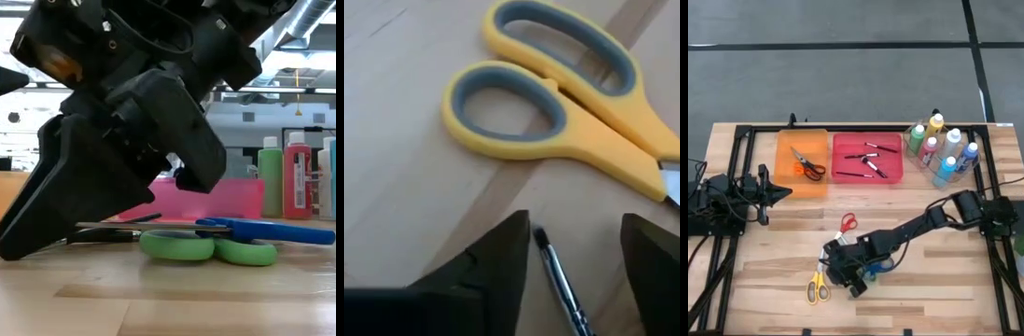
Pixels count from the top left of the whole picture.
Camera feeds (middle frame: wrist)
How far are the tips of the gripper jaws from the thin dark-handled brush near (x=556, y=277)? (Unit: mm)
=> 20 mm.
